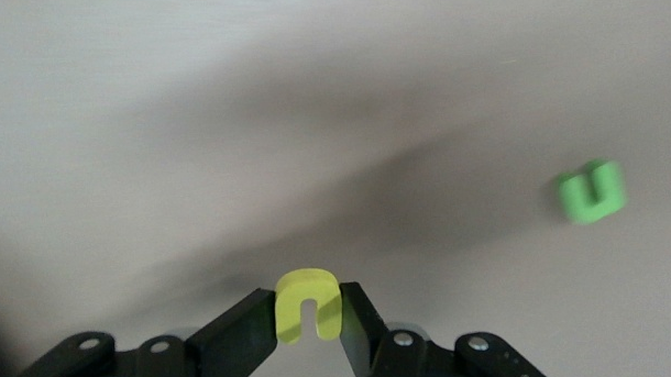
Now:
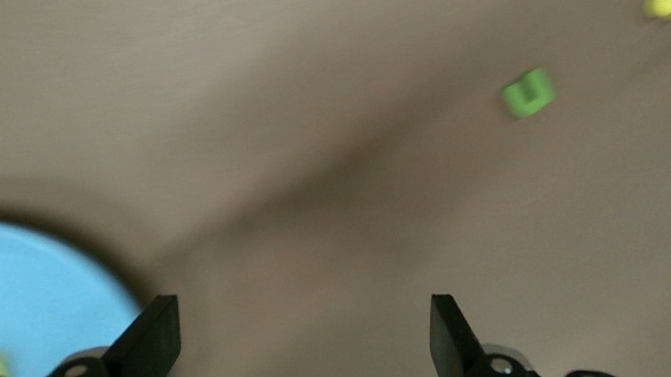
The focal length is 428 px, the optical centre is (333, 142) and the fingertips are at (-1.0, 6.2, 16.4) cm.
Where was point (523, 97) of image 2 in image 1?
[584, 196]
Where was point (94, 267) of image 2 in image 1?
out of view
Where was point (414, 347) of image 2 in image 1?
out of view
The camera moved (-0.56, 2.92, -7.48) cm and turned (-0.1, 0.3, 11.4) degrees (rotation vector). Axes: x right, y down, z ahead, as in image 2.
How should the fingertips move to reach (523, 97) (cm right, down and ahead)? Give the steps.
Match in image 1: (584, 196)
Lens distortion: small
Without the rotation = (584, 196) rotated by (0.1, -0.3, -11.4) degrees = (587, 145)
Shift in x = 587 - 523 = 64 px
Pixels from centre = 587 - 333 = 254 px
Depth = (focal length × move right - pixels from centre × move ahead) / shift = (428 × (-0.56) - 254 × (-7.48)) / 64 = (-239.68 - (-1899.92)) / 64 = 1660.24 / 64 = 25.9 cm
Right of the camera = (x - centre x) × depth / focal length = (523 - 333) × 25.9 / 428 = 11.5 cm
Down from the camera = (y - centre y) × depth / focal length = (97 - 142) × 25.9 / 428 = -2.7 cm
Offset = (right, down, depth) - fingertips = (11.5, -2.7, 25.9) - (-1.0, 6.2, 16.4) = (12.5, -8.9, 9.5) cm
Between the fingers? no
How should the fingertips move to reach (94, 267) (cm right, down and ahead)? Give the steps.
Match in image 1: out of view, so can't triangulate
Depth ≈ 24.4 cm
Right of the camera ≈ -13.8 cm
Down from the camera ≈ 7.2 cm
Offset = (right, down, depth) - fingertips = (-13.8, 7.2, 24.4) - (-1.0, 6.2, 16.4) = (-12.8, 1.0, 8.0) cm
Between the fingers? no
